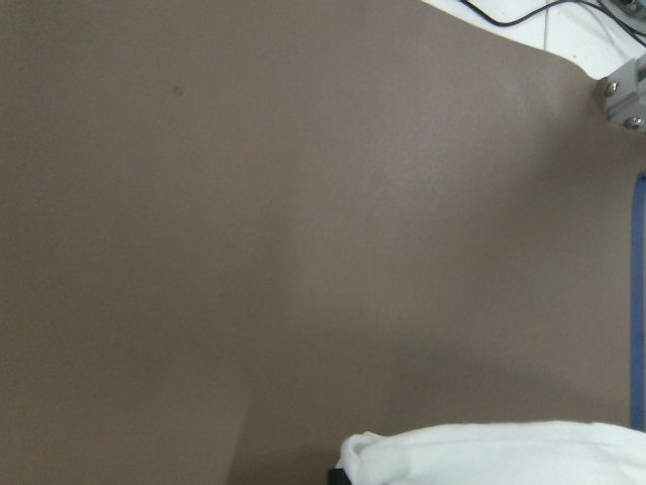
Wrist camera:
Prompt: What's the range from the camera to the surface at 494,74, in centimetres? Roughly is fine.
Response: 29

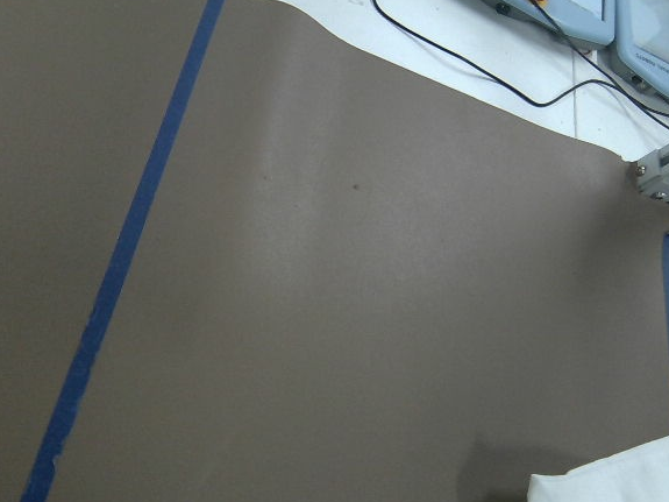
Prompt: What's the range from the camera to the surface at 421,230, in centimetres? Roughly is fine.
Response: 37

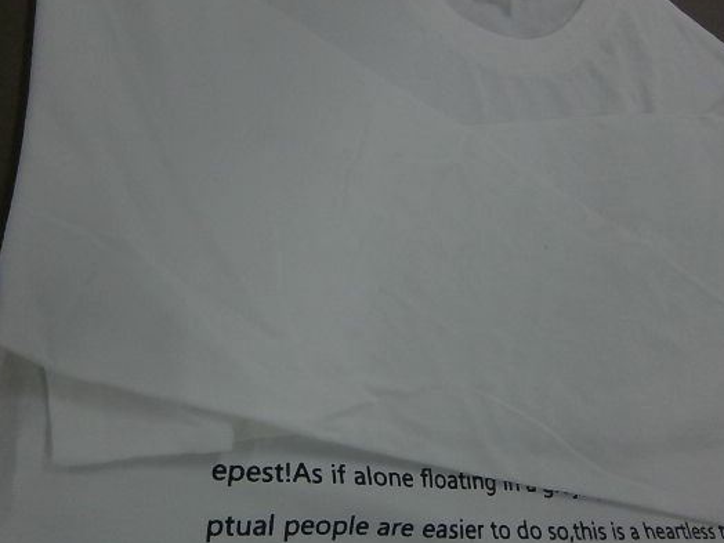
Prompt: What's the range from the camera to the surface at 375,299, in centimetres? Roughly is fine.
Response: 32

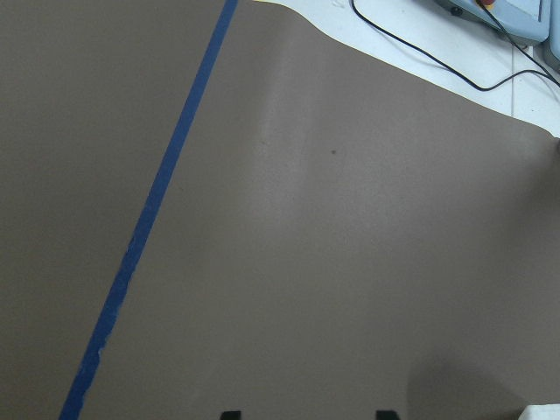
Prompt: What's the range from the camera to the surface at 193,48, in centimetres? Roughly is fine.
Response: 33

